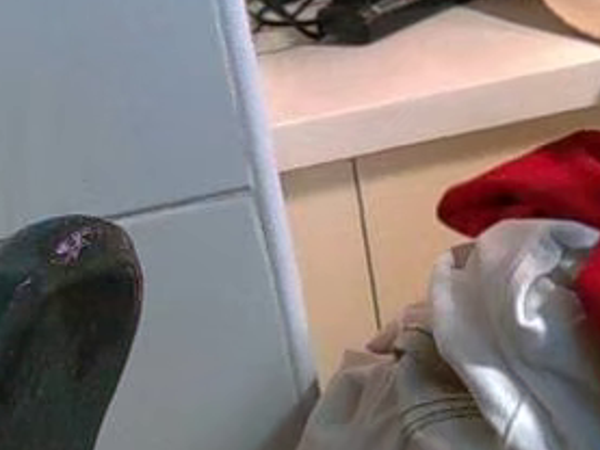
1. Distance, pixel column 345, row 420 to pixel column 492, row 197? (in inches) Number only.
4.5
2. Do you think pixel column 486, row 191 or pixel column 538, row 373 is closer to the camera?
pixel column 538, row 373
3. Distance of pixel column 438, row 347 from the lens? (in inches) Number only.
13.1
